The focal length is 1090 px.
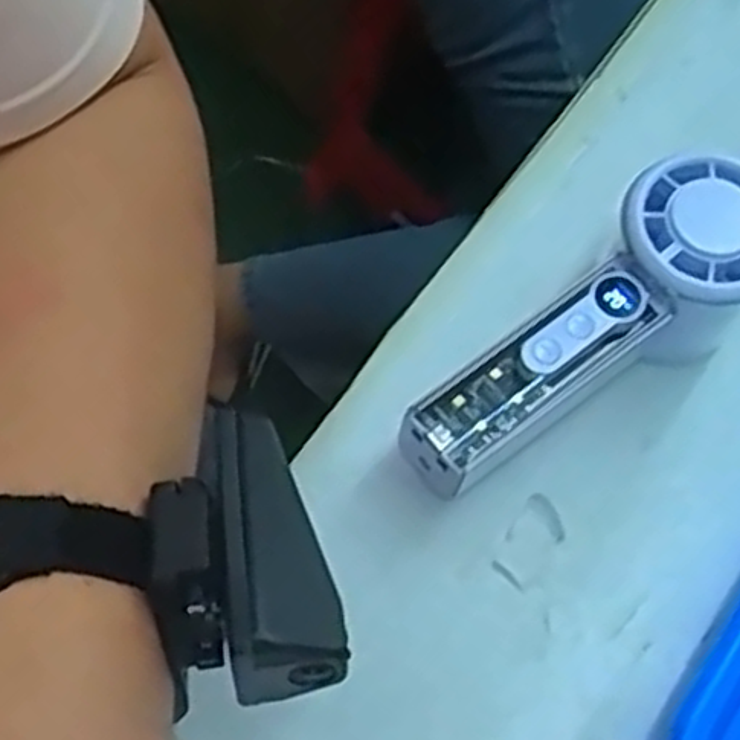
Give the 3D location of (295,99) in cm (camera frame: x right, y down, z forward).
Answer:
(-8.9, -32.0, 132.2)

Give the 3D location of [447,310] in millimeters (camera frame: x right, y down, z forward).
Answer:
(30, -22, 418)

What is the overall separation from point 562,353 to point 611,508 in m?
0.067

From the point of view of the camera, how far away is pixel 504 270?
0.424 metres

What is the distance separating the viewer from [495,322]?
410mm

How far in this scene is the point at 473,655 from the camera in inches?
13.99

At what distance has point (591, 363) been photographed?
14.66 inches

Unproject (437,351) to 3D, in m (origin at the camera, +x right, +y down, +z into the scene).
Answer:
(0.025, -0.006, 0.400)

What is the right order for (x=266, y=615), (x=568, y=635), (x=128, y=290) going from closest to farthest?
(x=266, y=615)
(x=128, y=290)
(x=568, y=635)

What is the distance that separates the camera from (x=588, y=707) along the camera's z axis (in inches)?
13.70

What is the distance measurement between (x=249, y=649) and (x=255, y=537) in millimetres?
28

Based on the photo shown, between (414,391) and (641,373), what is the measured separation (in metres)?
0.087

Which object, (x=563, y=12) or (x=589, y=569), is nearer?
(x=589, y=569)

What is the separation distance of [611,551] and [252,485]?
16.2 cm

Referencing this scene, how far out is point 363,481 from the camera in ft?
1.249

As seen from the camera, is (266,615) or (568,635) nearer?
(266,615)

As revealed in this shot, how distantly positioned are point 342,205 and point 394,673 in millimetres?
1036

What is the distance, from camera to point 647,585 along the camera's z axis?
37.4cm

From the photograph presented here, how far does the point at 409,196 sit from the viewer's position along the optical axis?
3.955 ft

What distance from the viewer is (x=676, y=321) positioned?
377mm

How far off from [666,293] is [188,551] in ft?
0.641

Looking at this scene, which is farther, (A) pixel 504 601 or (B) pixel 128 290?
(A) pixel 504 601

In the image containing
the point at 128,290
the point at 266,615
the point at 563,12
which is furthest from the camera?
the point at 563,12
